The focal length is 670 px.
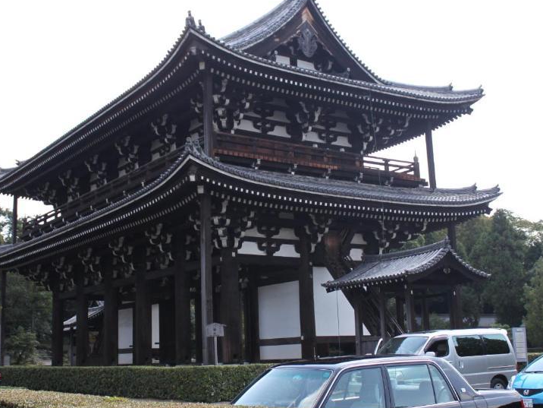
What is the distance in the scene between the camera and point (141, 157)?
27.4 metres

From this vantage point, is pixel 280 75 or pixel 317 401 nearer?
pixel 317 401

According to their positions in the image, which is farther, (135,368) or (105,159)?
(105,159)

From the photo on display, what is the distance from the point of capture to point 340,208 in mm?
21352

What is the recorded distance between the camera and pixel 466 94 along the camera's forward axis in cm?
2632

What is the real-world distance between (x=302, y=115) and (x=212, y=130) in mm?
4269

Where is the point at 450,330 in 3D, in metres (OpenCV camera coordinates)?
(4.43, 3.12, 16.70)

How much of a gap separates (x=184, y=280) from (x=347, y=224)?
6.05 meters

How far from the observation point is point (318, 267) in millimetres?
23207

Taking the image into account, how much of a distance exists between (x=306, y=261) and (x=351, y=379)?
595 inches

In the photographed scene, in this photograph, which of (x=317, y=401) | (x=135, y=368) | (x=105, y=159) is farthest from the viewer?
(x=105, y=159)

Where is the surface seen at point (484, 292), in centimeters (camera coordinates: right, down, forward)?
(1712, 708, 5430)

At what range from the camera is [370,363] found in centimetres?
747

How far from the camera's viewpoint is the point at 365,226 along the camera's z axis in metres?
24.0

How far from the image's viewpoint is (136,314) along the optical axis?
2458 cm

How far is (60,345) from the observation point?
106ft

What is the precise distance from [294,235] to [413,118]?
24.6 feet

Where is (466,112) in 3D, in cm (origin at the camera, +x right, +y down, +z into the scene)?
(763, -357, 2652)

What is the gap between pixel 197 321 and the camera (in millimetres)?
27510

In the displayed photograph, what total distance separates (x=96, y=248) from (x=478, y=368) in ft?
54.9

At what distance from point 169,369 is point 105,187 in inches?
412

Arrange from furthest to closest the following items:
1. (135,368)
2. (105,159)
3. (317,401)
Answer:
1. (105,159)
2. (135,368)
3. (317,401)
